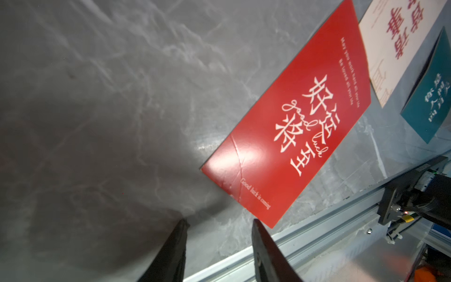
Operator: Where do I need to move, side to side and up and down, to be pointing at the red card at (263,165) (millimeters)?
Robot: 30 millimeters to the right and 23 millimeters up
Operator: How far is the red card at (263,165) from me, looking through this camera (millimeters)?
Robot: 110 millimeters
